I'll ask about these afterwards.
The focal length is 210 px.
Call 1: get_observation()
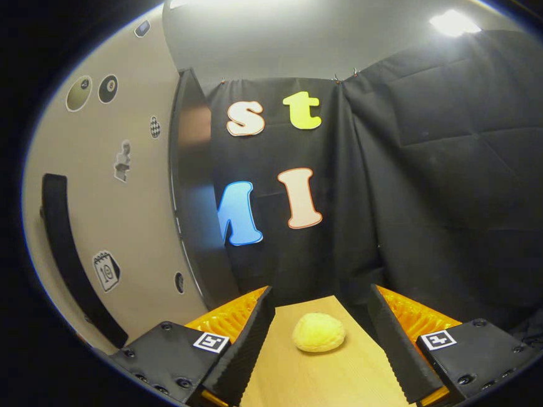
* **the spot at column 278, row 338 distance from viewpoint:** 54.9 centimetres.
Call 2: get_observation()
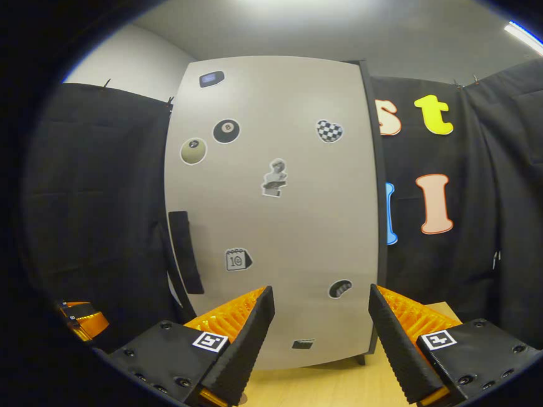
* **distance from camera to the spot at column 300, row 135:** 30.3 centimetres.
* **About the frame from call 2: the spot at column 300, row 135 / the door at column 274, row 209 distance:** 13.9 centimetres.
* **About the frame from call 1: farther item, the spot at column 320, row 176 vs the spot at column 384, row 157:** The spot at column 320, row 176.
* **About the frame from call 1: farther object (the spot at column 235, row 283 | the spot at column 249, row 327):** The spot at column 235, row 283.
